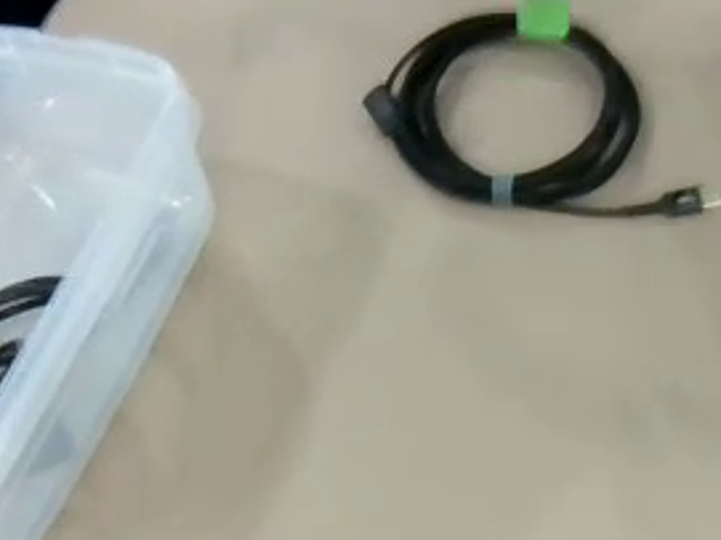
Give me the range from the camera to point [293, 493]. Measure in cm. about 48.9 centimetres
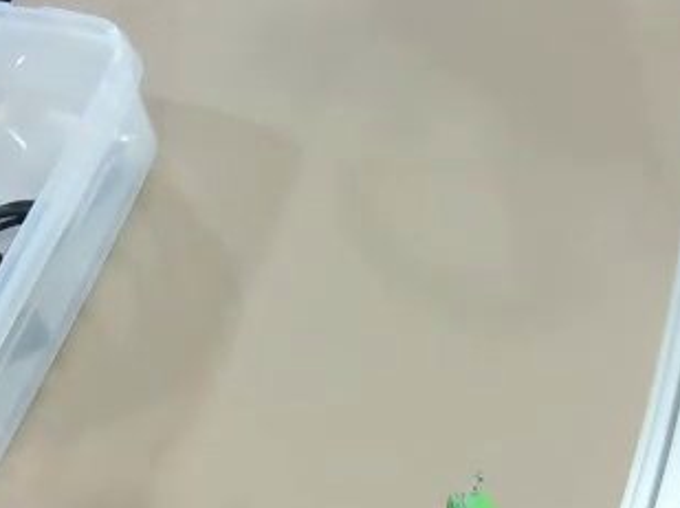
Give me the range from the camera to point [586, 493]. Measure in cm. about 43.8 centimetres
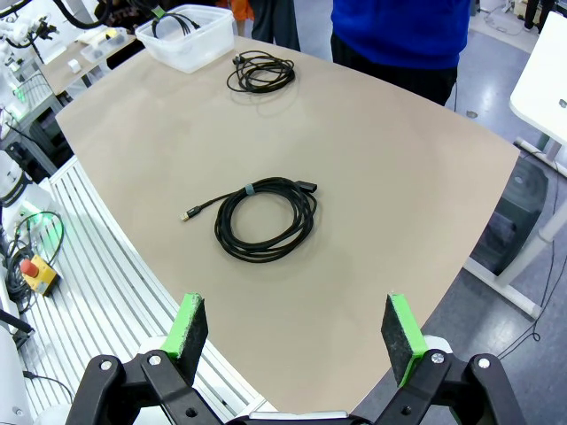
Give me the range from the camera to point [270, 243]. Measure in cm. about 43.7 centimetres
